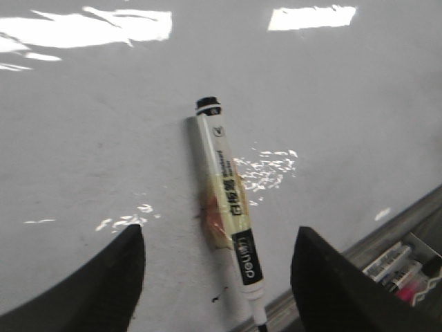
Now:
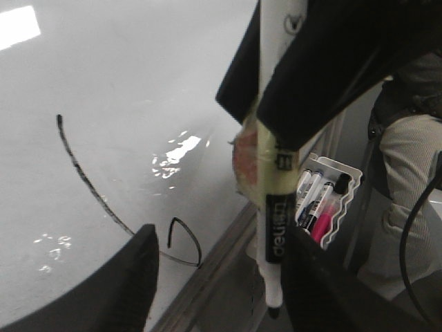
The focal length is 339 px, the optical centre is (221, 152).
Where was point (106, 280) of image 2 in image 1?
on the gripper
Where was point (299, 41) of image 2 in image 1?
moved
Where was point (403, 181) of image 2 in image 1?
out of view
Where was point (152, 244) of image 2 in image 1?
on the gripper
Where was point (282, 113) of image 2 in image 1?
moved
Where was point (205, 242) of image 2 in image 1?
hidden
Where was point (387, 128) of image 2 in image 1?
out of view
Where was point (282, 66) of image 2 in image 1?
moved
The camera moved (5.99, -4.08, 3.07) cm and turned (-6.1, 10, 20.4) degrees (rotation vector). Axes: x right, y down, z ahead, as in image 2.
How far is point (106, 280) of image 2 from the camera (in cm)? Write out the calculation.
In image 1: it moves with the camera, so can't triangulate
Depth by eye ~ 7.8 cm
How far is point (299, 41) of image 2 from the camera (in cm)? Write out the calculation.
In image 1: it moved, so can't triangulate
Depth by eye ~ 10.8 cm
